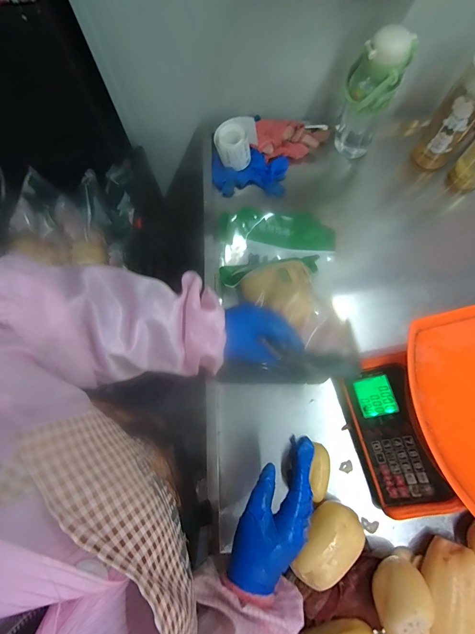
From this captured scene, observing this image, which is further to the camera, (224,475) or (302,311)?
(224,475)

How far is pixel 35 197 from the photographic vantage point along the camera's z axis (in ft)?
2.20

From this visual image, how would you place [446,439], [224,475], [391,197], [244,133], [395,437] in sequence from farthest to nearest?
[391,197] > [244,133] > [224,475] > [395,437] > [446,439]

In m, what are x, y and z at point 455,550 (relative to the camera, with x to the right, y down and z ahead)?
(0.308, 0.330, 0.455)

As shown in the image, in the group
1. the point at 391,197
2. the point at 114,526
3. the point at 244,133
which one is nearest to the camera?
the point at 114,526

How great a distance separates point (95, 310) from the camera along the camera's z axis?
1.149 ft

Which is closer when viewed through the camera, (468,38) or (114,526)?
(114,526)

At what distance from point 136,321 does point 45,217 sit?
46.7 centimetres

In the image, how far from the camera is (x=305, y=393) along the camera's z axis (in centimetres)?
55.9

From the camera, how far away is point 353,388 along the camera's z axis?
0.53 meters

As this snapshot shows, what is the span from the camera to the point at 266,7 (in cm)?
53.9

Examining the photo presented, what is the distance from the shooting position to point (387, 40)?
488 millimetres

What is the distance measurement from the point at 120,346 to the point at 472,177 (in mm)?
723

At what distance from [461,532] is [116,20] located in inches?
38.75

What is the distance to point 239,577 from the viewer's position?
0.34 metres

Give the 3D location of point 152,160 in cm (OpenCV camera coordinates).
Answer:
(-21.6, -39.8, 81.8)

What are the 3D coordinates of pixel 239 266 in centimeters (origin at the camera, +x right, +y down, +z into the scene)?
(0.4, -9.5, 60.9)

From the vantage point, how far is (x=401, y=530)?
52.0cm

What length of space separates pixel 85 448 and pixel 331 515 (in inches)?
14.61

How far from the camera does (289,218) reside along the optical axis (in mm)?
648

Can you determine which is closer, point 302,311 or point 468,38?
point 302,311

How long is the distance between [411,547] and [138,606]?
1.561 ft

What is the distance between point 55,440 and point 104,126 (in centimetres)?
74.7
